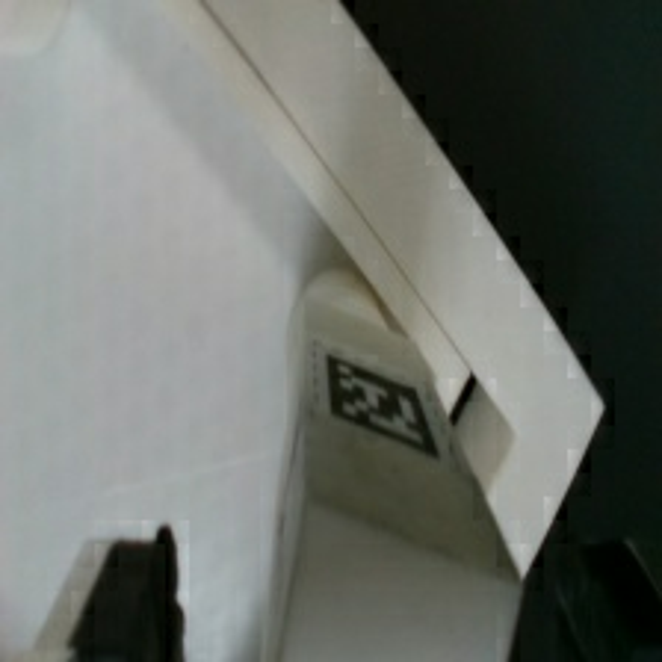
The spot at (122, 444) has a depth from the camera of 152 mm.
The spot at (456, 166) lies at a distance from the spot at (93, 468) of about 130 mm.
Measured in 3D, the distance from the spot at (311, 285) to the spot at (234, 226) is 26 mm.
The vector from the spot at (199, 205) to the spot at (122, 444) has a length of 51 mm.
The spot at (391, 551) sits 64 mm from the camera.
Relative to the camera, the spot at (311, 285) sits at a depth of 146 mm.
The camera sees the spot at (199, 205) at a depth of 145 mm.
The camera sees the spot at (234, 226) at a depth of 146 mm.
